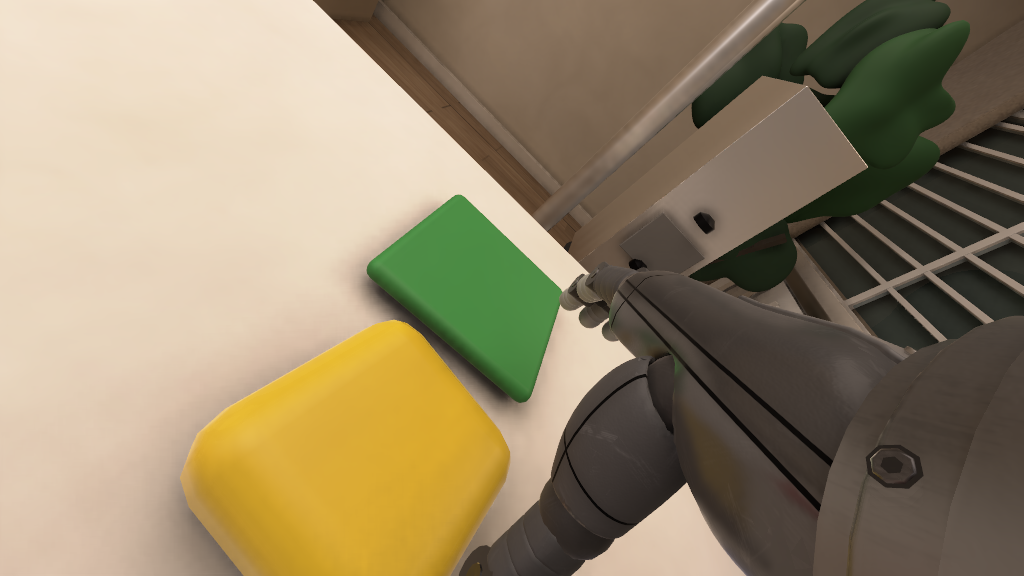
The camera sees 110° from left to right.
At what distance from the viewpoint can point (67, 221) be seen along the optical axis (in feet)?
0.474

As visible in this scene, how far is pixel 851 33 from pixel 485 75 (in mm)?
1962

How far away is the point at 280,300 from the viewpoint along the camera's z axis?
0.182 meters

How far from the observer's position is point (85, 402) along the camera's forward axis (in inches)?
4.80

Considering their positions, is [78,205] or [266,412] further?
[78,205]

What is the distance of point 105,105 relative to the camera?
0.584 ft

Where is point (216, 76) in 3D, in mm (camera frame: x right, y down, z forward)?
(-188, -134, 232)

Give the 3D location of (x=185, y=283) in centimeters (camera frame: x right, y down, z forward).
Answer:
(-14.3, -0.2, 15.9)

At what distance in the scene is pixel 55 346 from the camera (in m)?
0.124

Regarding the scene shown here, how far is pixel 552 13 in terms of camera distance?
2.119m

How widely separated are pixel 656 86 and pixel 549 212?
1.849 m

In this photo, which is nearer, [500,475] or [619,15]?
[500,475]

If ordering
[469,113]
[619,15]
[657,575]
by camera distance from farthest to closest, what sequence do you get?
[469,113]
[619,15]
[657,575]

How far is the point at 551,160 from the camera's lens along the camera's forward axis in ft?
8.406

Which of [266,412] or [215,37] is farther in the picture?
[215,37]

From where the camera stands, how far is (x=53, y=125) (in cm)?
15.9

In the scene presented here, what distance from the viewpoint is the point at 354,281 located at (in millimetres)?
216

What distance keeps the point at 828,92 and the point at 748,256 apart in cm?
143.7

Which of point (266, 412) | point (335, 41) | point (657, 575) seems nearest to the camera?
point (266, 412)

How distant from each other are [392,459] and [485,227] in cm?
20.6

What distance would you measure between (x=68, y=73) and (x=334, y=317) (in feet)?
0.552

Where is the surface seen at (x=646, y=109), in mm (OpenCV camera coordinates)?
(249, -330, 675)

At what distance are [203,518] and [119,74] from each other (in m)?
0.229
